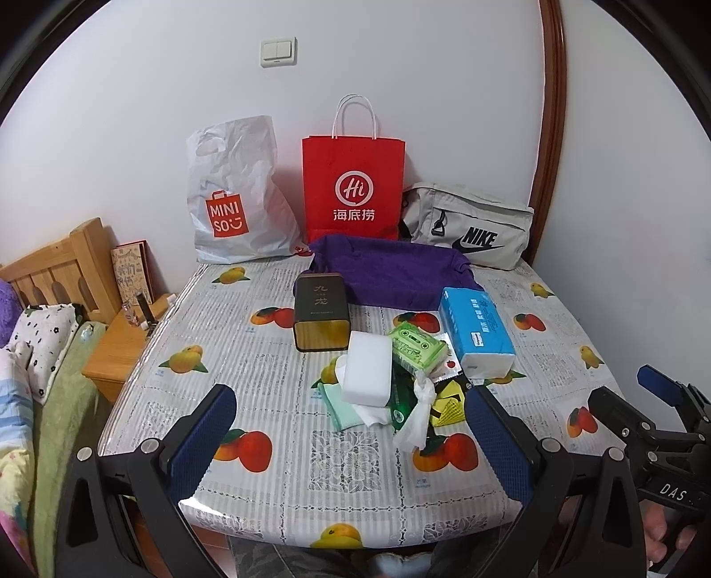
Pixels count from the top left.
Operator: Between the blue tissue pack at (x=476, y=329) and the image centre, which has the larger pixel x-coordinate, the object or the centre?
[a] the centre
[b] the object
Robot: b
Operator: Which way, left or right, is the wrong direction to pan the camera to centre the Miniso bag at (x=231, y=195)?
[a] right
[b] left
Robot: a
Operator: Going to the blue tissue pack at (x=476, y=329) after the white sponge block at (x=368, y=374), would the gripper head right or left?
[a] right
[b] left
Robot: a
